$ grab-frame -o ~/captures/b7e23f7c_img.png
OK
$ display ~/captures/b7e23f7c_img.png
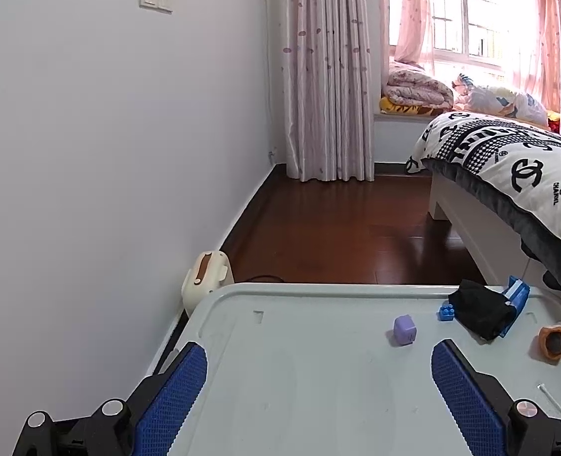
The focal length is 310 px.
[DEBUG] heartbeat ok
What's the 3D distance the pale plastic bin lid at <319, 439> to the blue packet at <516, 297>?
Looks like 36.4 centimeters.
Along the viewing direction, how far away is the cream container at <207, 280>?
Maybe 76.5 centimeters.
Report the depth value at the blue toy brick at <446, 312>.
The camera is 38.8 centimeters from the blue toy brick at <446, 312>.
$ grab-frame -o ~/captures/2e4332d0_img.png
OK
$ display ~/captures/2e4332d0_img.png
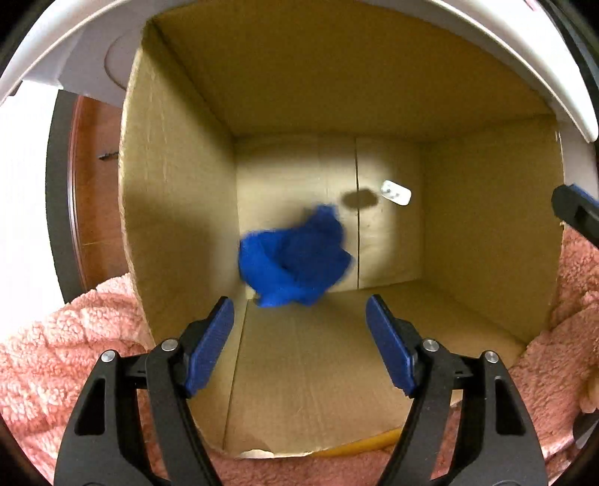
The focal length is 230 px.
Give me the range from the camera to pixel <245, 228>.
Depth: 31.7 centimeters.
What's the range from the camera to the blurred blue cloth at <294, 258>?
Estimated at 31.4 centimeters.
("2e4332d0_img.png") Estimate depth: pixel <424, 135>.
I'd estimate 27.2 centimeters.
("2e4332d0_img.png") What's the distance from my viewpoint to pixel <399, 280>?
36.3 centimeters or so.
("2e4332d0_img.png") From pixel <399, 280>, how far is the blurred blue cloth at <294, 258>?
approx 18.7 centimeters
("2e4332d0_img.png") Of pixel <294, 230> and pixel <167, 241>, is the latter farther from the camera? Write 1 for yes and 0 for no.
0
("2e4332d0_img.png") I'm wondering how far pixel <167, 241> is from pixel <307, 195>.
Best guess: 22.2 centimeters.
